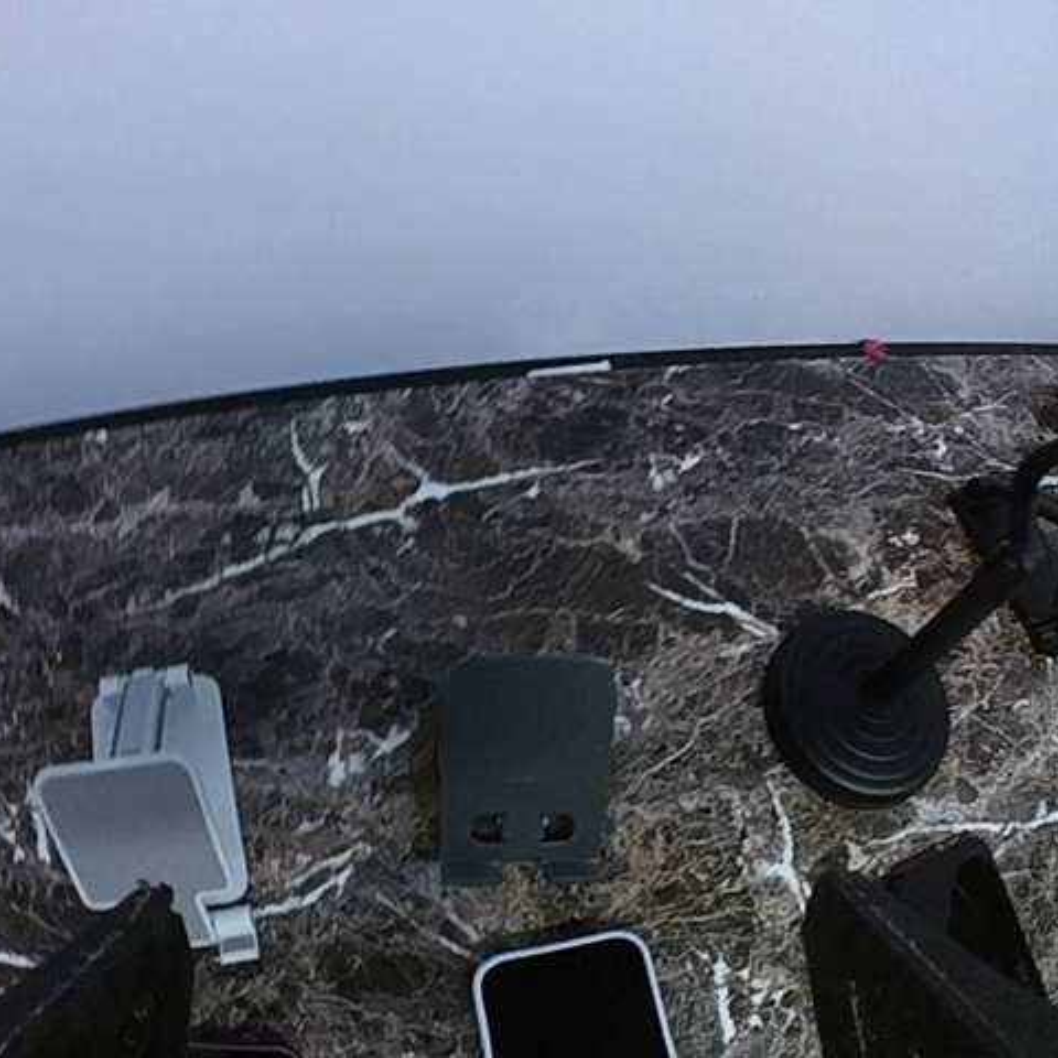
Poking the tall black pole stand at pixel <856, 706> so it moves away from the image's vertical centre line: left or right side?
Left.
Mirror this picture across its vertical midline: is the tall black pole stand at pixel <856, 706> now left or right of centre?
Left.
